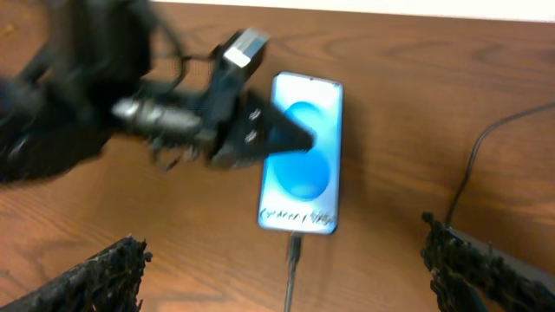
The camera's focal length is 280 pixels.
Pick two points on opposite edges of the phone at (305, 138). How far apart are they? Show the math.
Actual size ≈ 15.3 cm
Endpoints: (296, 232), (312, 77)
Apparent size = √((312 - 296)² + (232 - 77)²) = 156 px
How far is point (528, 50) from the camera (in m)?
0.434
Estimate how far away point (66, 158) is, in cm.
19.7
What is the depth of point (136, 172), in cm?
43.5
